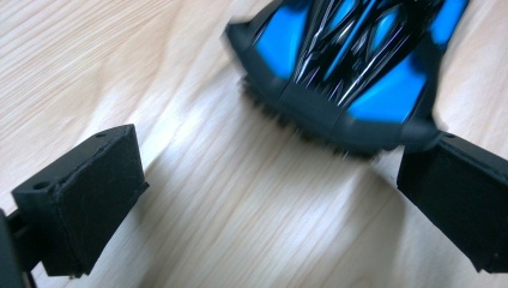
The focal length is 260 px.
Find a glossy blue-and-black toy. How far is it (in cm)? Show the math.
Pixel: (327, 60)
Edges: (246, 76), (437, 76)
Size in the image = 437 - 246 = 191 px
Physical size ≈ 5.6 cm
Distance from the camera = focal length · physical size / size in the image = 260 · 5.6 / 191 = 7.6 cm
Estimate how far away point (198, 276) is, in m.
0.084
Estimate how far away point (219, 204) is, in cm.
9.3
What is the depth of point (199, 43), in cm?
11.9
